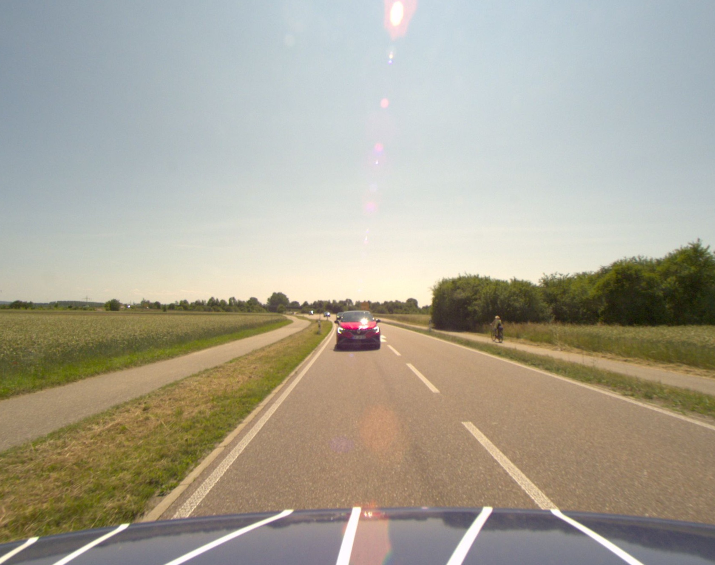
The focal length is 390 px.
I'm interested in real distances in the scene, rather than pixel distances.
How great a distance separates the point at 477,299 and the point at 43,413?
34.2 m

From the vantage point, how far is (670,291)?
33.1m

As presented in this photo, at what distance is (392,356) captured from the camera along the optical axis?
13559 millimetres

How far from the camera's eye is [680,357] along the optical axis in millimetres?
13810

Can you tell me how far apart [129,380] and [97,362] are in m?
2.88

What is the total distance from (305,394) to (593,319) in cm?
3722

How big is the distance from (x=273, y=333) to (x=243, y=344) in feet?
29.5

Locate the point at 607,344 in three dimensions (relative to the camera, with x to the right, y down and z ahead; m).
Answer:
(11.72, 2.93, 17.95)

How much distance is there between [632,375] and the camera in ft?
40.0

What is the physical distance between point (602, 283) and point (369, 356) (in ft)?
108

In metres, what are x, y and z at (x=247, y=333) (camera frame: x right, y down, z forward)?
(-8.03, 3.82, 28.05)

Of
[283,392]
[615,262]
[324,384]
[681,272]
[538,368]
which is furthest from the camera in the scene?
[615,262]

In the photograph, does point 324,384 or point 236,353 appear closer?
point 324,384

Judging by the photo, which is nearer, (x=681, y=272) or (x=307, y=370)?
(x=307, y=370)

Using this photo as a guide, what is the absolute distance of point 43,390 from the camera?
29.5 ft

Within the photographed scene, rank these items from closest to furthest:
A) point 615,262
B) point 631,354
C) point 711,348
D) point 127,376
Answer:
point 127,376, point 711,348, point 631,354, point 615,262

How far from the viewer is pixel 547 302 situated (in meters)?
36.3

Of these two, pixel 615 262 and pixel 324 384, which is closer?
pixel 324 384

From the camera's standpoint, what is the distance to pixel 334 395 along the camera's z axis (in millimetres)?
7575

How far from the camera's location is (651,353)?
605 inches

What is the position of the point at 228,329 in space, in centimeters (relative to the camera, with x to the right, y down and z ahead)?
(-906, 339, 2705)

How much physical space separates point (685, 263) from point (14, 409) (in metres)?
45.5

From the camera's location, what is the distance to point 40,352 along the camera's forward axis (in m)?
11.9
